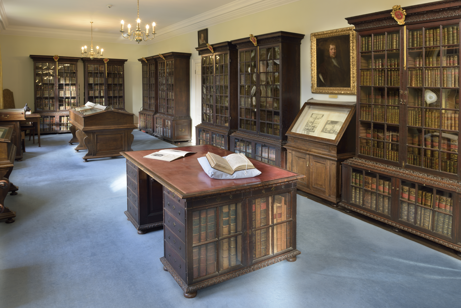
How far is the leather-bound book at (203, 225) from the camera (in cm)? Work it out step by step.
Edges: (203, 209), (203, 241)
Real span ~ 25.8 cm
Span in pixels = 241 - 209 = 32 px
Focal length ~ 340 px
Depth = focal length * real span / span in pixels = 340 * 25.8 / 32 = 274.1 cm
